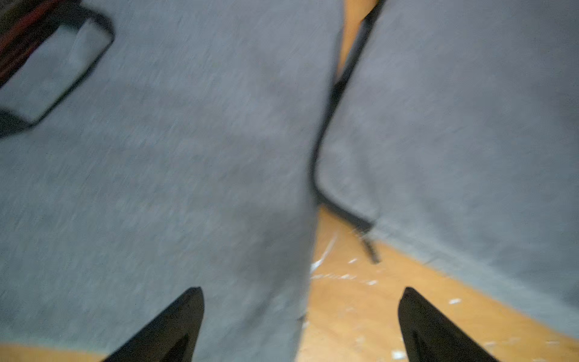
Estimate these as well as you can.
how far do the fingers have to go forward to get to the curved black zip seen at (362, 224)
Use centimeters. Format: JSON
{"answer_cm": 6.3}
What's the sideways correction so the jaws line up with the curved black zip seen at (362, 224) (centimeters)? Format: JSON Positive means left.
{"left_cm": -5.4}
